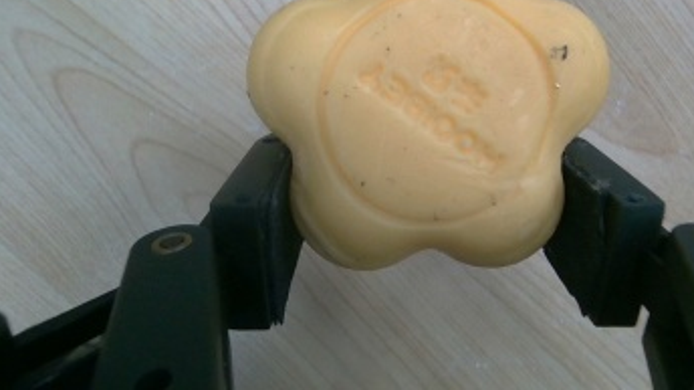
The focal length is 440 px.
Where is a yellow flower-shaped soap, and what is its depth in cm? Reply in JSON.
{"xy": [426, 73], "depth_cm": 6.6}
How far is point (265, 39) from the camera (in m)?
0.072
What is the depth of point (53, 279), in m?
0.130
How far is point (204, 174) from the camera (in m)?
0.134
